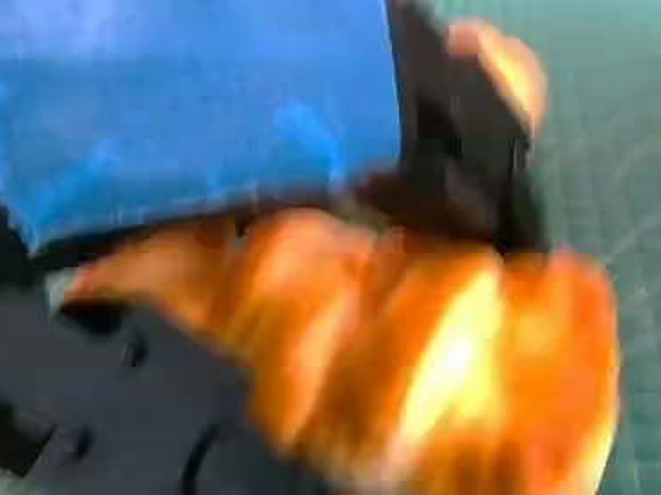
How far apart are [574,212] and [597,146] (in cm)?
4.2

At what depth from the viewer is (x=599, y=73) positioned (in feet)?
0.95

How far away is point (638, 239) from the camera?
20.2cm

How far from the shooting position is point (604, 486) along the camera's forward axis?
0.14 m

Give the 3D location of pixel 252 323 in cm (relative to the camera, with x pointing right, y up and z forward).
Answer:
(-1.1, -1.1, 10.5)

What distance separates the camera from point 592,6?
1.137 feet

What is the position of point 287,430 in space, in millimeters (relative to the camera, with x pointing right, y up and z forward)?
(-6, -25, 95)

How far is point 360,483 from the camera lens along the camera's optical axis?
0.311 feet

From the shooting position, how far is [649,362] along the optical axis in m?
0.17

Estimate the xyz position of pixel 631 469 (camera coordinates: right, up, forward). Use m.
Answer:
(0.065, -0.048, 0.142)

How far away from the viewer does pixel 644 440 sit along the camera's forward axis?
0.15 meters

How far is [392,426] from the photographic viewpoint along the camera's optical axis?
0.09 meters

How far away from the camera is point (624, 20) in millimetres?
329
